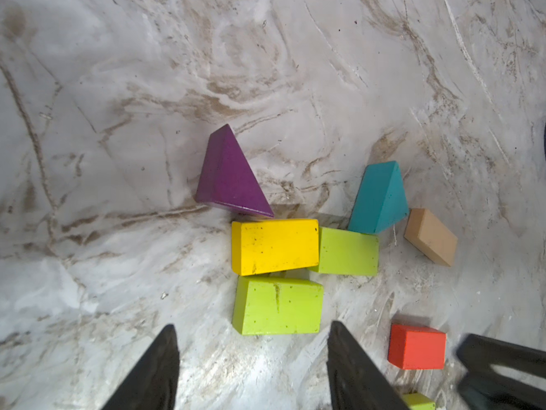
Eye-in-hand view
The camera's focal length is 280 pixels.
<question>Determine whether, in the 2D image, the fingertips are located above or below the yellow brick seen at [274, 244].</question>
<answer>below</answer>
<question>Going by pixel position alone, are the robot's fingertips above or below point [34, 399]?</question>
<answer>above</answer>
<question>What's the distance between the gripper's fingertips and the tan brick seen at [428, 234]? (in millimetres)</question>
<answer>approx. 224 mm</answer>
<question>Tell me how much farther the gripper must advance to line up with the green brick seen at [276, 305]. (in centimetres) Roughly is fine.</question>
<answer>approx. 6 cm</answer>
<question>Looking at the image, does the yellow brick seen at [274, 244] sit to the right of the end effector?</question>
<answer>yes</answer>
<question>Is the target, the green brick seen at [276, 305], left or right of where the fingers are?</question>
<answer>right</answer>
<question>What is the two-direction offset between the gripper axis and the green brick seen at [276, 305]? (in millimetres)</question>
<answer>15 mm right; 57 mm down</answer>
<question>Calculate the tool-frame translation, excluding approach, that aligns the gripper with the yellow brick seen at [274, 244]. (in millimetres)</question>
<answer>14 mm right; 27 mm down</answer>
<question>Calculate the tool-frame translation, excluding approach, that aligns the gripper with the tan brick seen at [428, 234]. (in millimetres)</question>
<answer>159 mm right; 69 mm down</answer>
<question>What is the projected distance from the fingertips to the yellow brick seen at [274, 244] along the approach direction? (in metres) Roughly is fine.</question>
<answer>approx. 0.08 m</answer>
